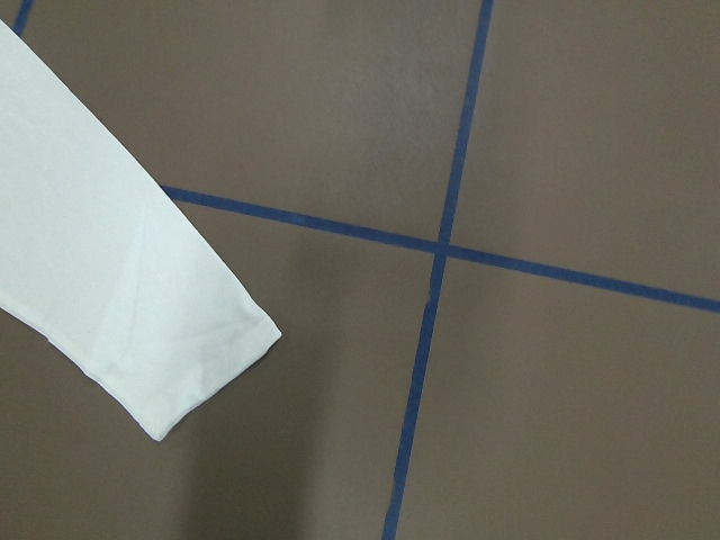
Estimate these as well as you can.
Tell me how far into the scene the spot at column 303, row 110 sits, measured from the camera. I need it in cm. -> 44.3 centimetres or so.
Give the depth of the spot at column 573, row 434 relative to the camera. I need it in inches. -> I'd say 15.8 inches.
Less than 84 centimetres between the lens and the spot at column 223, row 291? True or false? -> True
